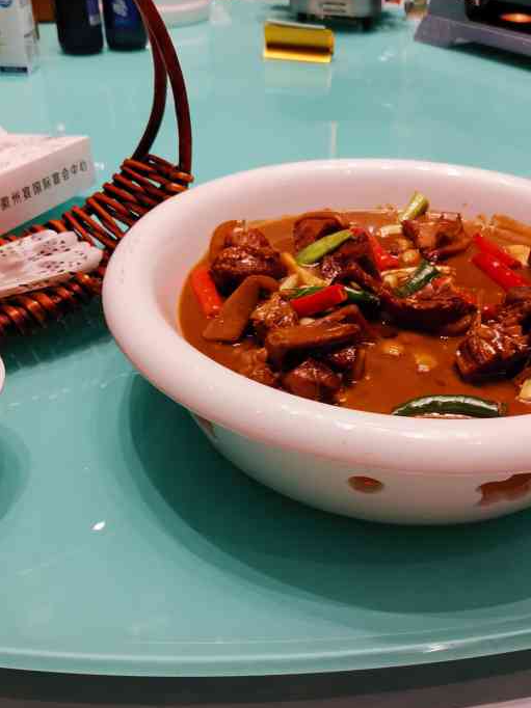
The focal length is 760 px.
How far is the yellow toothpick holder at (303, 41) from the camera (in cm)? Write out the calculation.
Opposite edges: (263, 39), (334, 45)
True size: about 11.3 cm
Size in pixels = sqrt((334 - 263)^2 + (45 - 39)^2) = 71 px
Depth = focal length * true size / size in pixels = 760 * 11.3 / 71 = 121.0 cm
